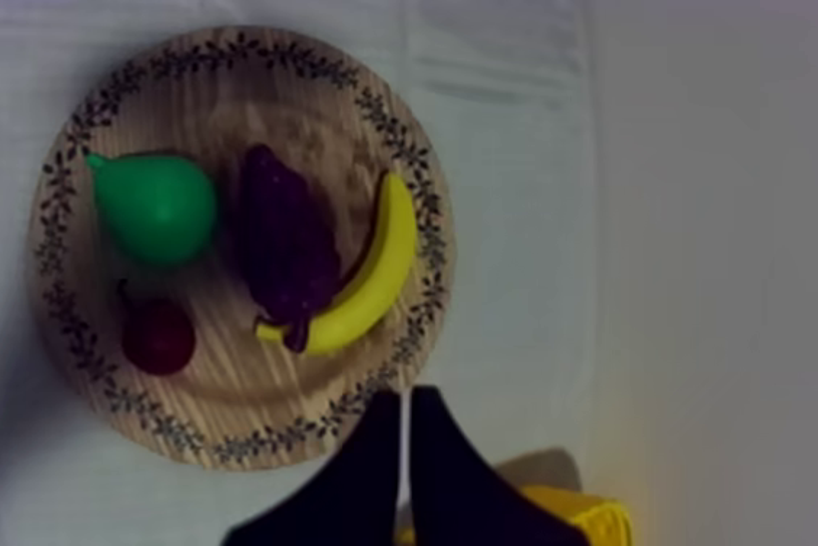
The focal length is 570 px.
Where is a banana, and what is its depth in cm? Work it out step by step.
Position in the image: (366, 298)
Opposite edges: (334, 349), (411, 197)
Span in the image = √((411 - 334)² + (349 - 197)²) = 170 px
Physical span ≈ 11.7 cm
Depth = focal length · physical span / span in the image = 570 · 11.7 / 170 = 39.2 cm
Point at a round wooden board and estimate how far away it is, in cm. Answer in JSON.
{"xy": [234, 87], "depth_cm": 35.2}
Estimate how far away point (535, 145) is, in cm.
48.8
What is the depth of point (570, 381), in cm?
52.9
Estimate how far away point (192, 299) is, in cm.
35.1
